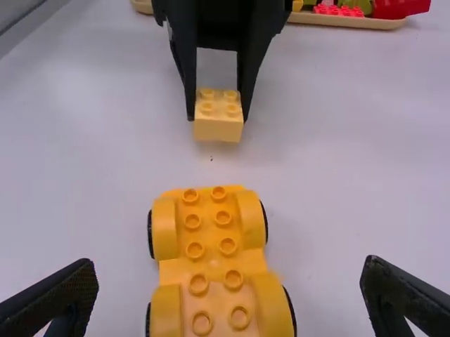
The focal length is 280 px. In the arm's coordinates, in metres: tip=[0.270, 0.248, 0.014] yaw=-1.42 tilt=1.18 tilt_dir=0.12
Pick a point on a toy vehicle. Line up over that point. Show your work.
Toy vehicle: pixel (218, 289)
Spot straight below the gripper: (223, 302)
Error right in the picture: about -0.002 m
Error up in the picture: about 0.005 m
Picture right, in the arm's axes = (cos(yaw), sin(yaw)) = (cos(-1.42), sin(-1.42)) = (0.150, -0.989)
Picture up, in the arm's axes = (-sin(yaw), cos(yaw)) = (0.989, 0.150)
Move = error right * picture right + error up * picture up = -0.002 * (0.150, -0.989) + 0.005 * (0.989, 0.150) = (0.005, 0.003) m
New position = tip + move = (0.270, 0.248) + (0.005, 0.003) = (0.275, 0.251) m
Length of the move = sqrt(0.005^2 + 0.003^2) = 0.006 m
Lined up before moving (within 0.02 m)? 0.006 < 0.02, so yes
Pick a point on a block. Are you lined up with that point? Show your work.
Block: pixel (218, 117)
Spot straight below the gripper: (223, 302)
Error right in the picture: about -0.004 m
Error up in the picture: about 0.108 m
Picture right, in the arm's axes = (cos(yaw), sin(yaw)) = (cos(-1.42), sin(-1.42)) = (0.150, -0.989)
Picture up, in the arm's axes = (-sin(yaw), cos(yaw)) = (0.989, 0.150)
Move = error right * picture right + error up * picture up = -0.004 * (0.150, -0.989) + 0.108 * (0.989, 0.150) = (0.106, 0.020) m
New position = tip + move = (0.270, 0.248) + (0.106, 0.020) = (0.376, 0.268) m
Length of the move = sqrt(0.106^2 + 0.020^2) = 0.108 m
Lined up (within 0.02 m)? 0.108 >= 0.02, so no
